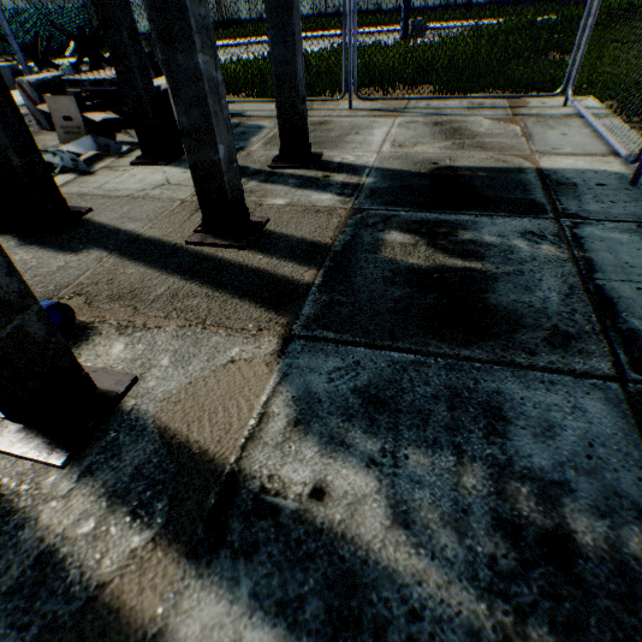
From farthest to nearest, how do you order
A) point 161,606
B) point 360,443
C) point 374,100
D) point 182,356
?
point 374,100
point 182,356
point 360,443
point 161,606

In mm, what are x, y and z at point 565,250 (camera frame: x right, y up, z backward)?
(1968, 552, -3161)

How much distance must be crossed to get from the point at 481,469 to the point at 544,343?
103 centimetres

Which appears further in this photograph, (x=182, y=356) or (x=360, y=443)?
(x=182, y=356)

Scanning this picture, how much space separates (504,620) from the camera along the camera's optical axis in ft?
4.13

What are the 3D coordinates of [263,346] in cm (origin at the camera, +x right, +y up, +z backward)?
(-37, -17, -244)

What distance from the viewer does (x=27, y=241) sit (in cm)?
390

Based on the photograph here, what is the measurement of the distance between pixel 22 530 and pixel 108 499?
35 centimetres

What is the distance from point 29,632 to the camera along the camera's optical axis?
4.25 feet

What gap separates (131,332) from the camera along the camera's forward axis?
104 inches

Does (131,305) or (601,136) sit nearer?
(131,305)

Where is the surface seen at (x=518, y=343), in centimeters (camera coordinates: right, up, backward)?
(120, -14, -234)

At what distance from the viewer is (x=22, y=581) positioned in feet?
4.69

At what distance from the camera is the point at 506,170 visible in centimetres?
467

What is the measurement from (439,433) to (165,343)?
1.79m

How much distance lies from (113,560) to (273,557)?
0.65 meters

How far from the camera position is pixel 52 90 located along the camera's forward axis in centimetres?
752

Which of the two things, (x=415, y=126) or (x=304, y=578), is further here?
(x=415, y=126)

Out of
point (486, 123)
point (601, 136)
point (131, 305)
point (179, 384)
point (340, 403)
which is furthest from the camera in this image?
point (486, 123)

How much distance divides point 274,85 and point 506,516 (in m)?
4.99

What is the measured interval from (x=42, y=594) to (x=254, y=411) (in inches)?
43.3

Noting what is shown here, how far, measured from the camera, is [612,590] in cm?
131

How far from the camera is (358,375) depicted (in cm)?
220
